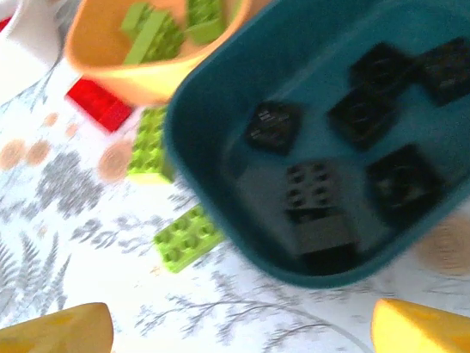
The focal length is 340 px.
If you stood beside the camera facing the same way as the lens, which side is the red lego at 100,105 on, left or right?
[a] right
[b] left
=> b
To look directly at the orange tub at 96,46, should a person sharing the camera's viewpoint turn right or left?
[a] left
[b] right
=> a
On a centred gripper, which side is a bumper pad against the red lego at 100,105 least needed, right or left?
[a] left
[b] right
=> b
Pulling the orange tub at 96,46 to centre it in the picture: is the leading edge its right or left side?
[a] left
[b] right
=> b
